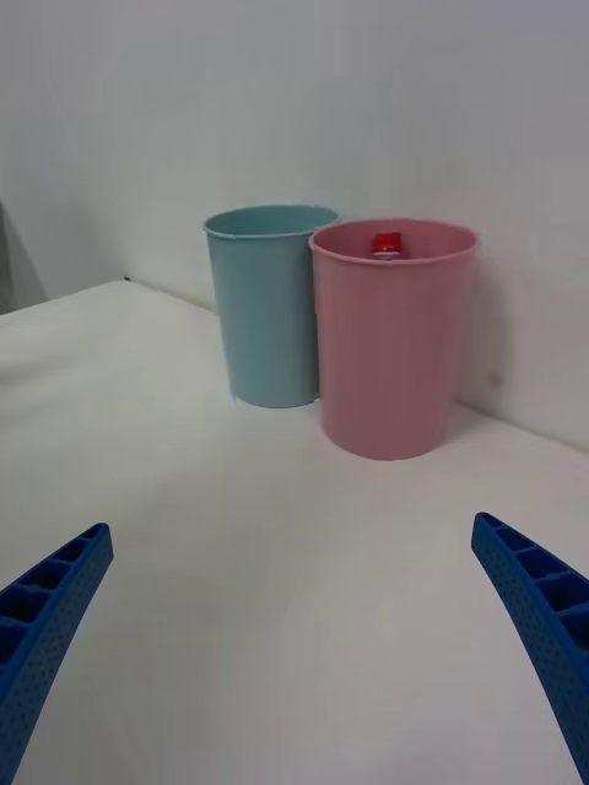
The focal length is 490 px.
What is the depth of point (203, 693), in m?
0.330
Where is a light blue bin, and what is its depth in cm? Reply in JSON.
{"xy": [269, 308], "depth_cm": 55.1}
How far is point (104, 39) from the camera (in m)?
0.795
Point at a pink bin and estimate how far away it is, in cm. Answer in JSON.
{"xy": [390, 345], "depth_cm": 45.4}
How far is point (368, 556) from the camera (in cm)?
42.4
